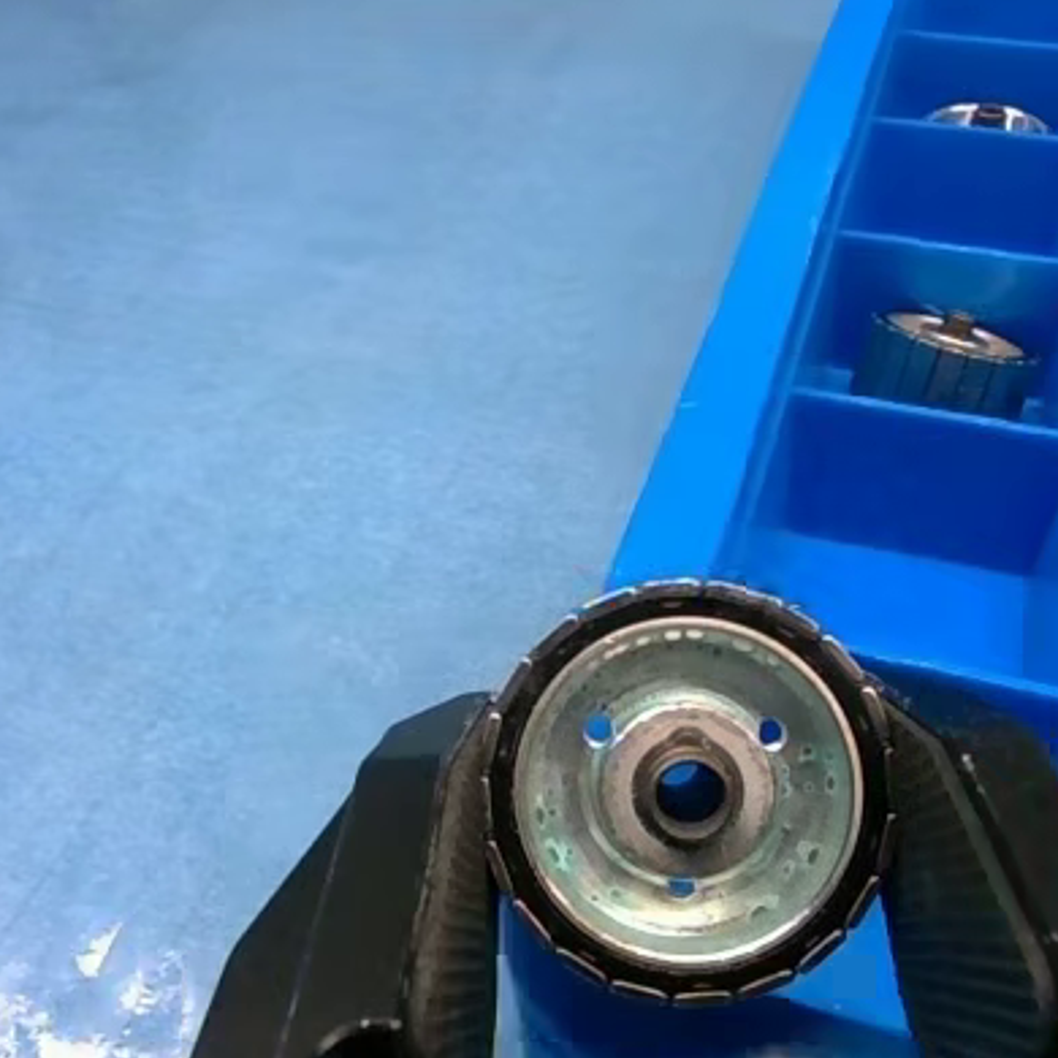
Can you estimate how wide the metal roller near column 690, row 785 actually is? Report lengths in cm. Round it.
3 cm
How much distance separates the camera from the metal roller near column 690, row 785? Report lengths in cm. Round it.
9 cm
